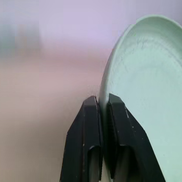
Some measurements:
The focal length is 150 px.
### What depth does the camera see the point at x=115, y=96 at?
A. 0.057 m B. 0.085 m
B

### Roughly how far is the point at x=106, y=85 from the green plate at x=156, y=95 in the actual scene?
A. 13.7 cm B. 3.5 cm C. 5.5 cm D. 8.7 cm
D

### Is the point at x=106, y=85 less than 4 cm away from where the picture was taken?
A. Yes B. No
B

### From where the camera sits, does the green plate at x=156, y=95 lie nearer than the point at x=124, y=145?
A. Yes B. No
B

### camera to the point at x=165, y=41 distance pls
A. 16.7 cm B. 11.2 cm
A

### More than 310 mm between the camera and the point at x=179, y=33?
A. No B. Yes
A

